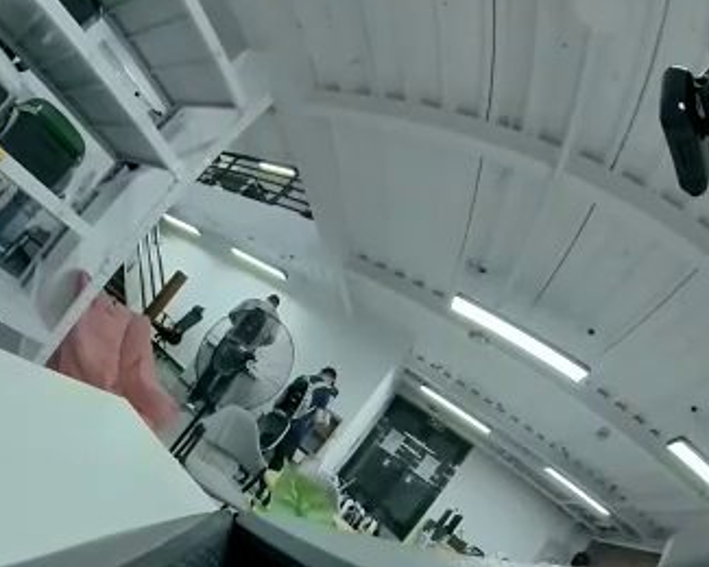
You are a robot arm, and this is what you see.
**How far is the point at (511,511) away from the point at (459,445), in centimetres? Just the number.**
133.9

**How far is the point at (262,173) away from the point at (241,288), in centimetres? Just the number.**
193.7

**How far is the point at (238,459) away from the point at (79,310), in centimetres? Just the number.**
120.3

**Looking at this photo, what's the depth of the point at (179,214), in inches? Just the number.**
200.4

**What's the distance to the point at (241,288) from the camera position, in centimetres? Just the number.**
488.2

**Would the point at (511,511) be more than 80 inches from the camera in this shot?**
yes

